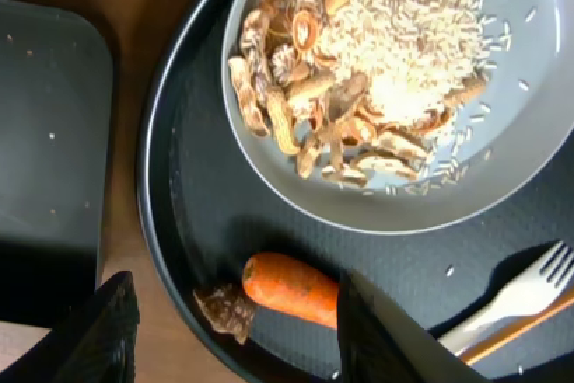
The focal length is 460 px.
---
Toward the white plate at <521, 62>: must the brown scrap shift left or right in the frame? Right.
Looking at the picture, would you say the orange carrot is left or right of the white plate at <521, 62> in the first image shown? Left.
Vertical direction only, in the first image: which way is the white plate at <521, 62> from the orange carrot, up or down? Up.
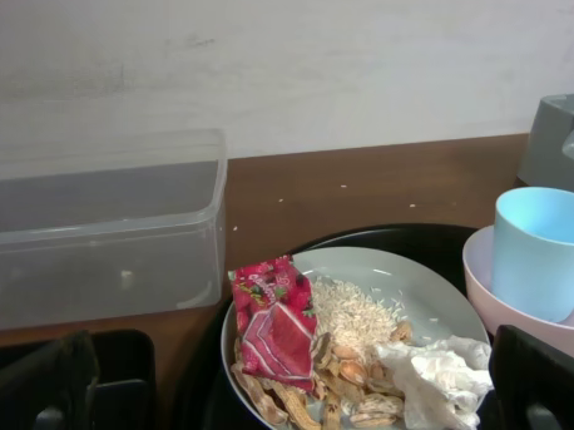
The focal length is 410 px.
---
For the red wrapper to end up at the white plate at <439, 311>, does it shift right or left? Right.
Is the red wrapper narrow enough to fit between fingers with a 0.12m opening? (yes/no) Yes.
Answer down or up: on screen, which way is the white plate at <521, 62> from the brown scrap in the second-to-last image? Up.
